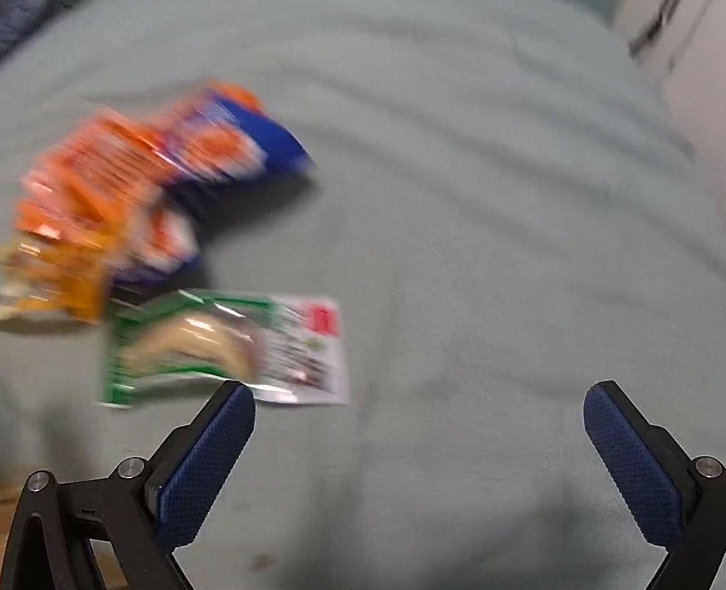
Question: Estimate how far from the lens pixel x=355, y=287 is. Answer in centimeters.
Answer: 25.7 centimetres

Question: how far pixel x=418, y=111 from pixel x=396, y=102
Answer in centimeters.
Answer: 2.6 centimetres

Question: Compared with pixel x=613, y=219, is pixel x=418, y=111 closer to the camera? Answer yes or no.
Answer: no

Question: the depth at pixel x=221, y=296? Answer in centimeters.
Answer: 24.9 centimetres

Question: please estimate depth for pixel x=323, y=429
Answer in centimeters.
Answer: 21.5 centimetres

